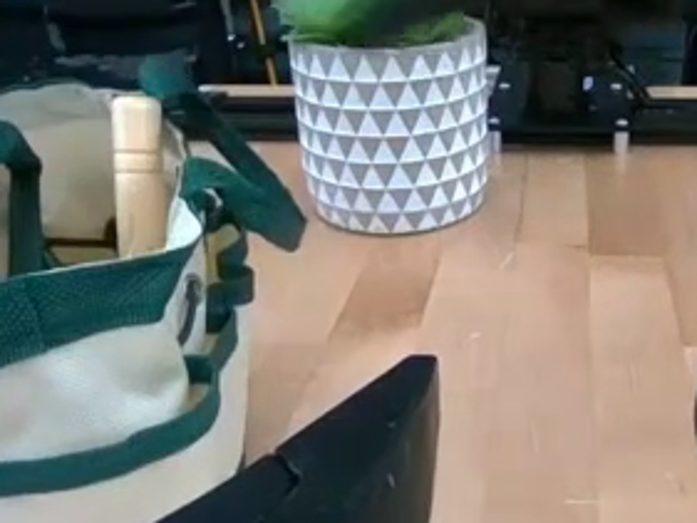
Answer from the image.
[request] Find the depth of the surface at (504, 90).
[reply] ~69.2 cm
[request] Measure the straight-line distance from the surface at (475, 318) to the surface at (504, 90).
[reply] ~31.1 cm
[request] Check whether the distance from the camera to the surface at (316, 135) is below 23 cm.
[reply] nope
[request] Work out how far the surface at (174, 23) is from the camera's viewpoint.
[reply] ~256.5 cm
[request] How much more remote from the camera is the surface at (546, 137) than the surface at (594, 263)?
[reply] ~19.3 cm
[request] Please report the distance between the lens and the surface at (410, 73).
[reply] ~50.1 cm
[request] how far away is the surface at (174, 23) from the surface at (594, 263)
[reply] ~229.8 cm
